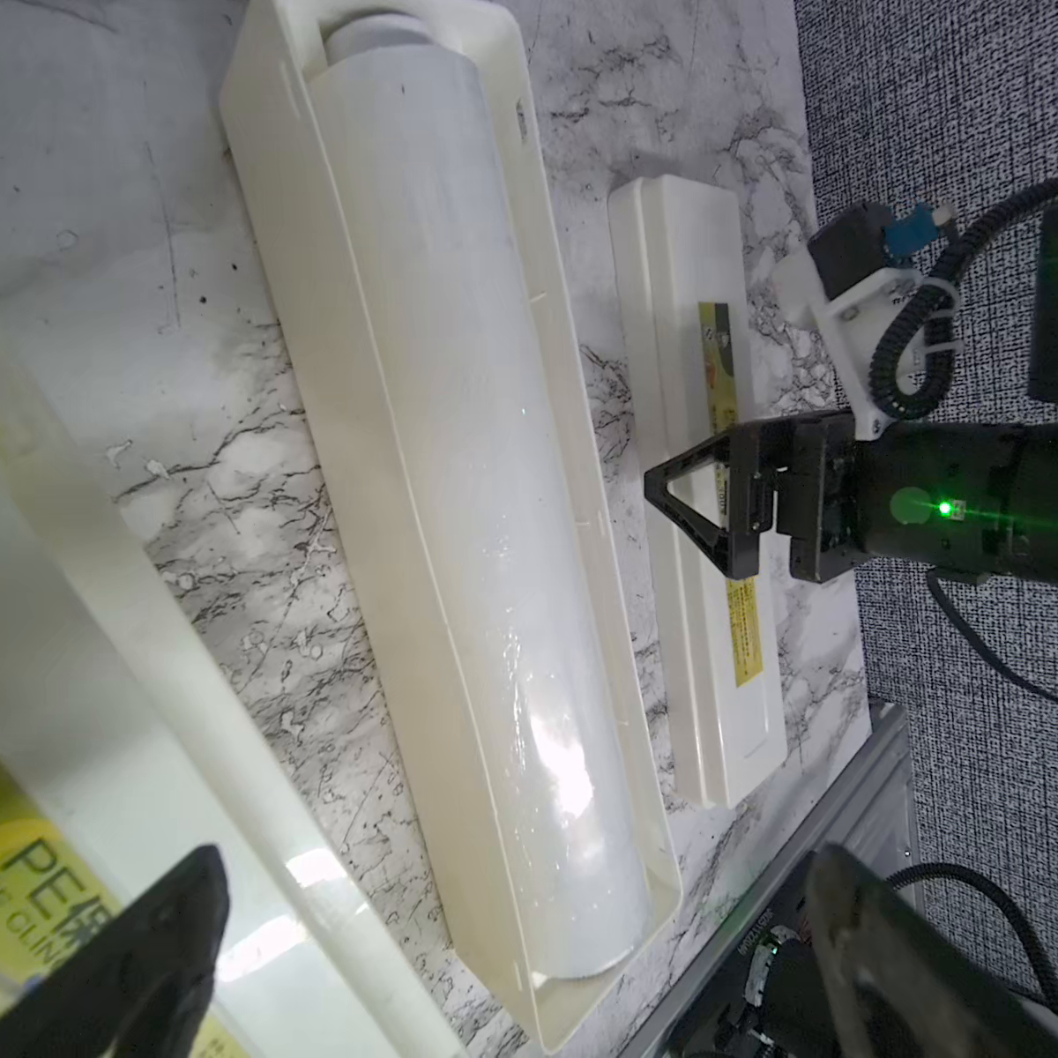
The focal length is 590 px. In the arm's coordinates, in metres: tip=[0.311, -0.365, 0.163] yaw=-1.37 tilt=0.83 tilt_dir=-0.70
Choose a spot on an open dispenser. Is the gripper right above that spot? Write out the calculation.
Open dispenser: at (335, 367)
Where the gripper would land: (235, 697)
Gap right in the image ≈ 0.019 m
Gap up in the image ≈ 0.103 m
Image right, in the arm's axes = (cos(yaw), sin(yaw)) = (cos(-1.37), sin(-1.37)) = (0.199, -0.980)
Image up, in the arm's axes = (-sin(yaw), cos(yaw)) = (0.980, 0.199)
Move = gap right × image right + gap up × image up = 0.019 × (0.199, -0.980) + 0.103 × (0.980, 0.199) = (0.105, 0.002) m
New position = tip + move = (0.311, -0.365) + (0.105, 0.002) = (0.416, -0.363) m
Length of the move = √(0.105² + 0.002²) = 0.105 m
Lined up (within 0.02 m)? 0.105 ≥ 0.02, so no
